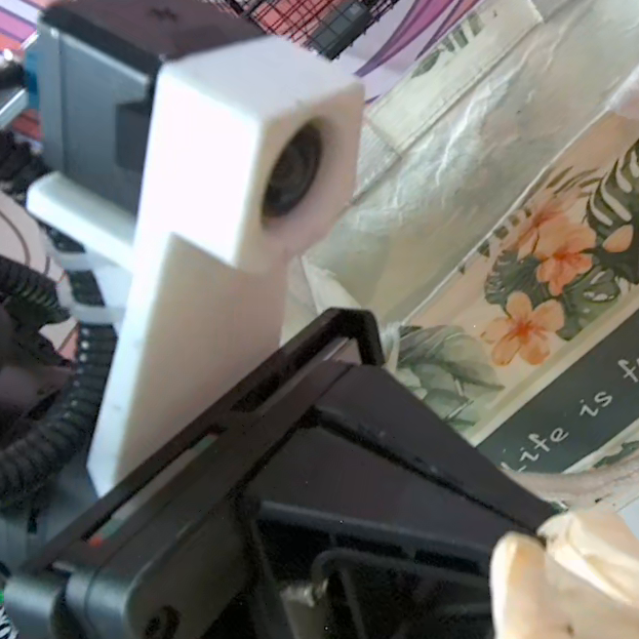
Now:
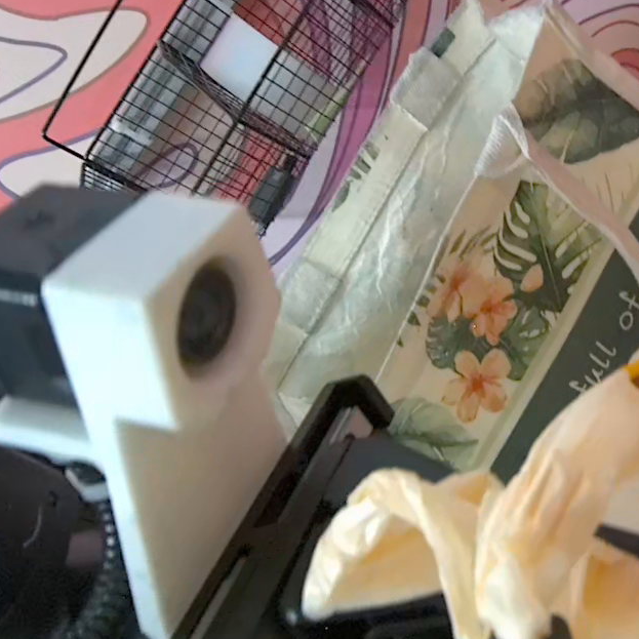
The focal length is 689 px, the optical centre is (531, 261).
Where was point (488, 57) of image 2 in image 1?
out of view
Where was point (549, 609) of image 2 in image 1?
moved
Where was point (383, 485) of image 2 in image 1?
moved
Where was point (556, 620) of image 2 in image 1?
moved
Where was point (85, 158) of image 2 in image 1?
out of view
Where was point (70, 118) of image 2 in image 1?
out of view
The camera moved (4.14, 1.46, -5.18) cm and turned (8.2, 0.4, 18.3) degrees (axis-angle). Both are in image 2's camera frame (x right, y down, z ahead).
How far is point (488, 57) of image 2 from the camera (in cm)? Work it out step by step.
Same point in image 1: out of view, so can't triangulate
Depth ≈ 45.0 cm
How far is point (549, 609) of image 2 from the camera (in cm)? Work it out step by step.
Same point in image 1: it moved, so can't triangulate
Depth ≈ 9.0 cm
